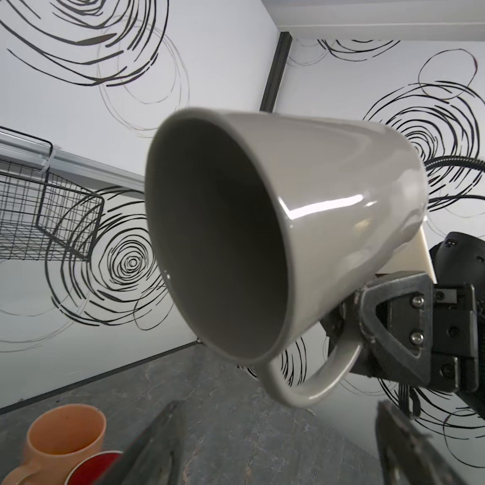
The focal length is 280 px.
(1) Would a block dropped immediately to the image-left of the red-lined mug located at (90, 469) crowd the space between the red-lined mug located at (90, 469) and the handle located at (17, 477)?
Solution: yes
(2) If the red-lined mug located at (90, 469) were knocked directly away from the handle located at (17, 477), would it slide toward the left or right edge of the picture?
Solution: right
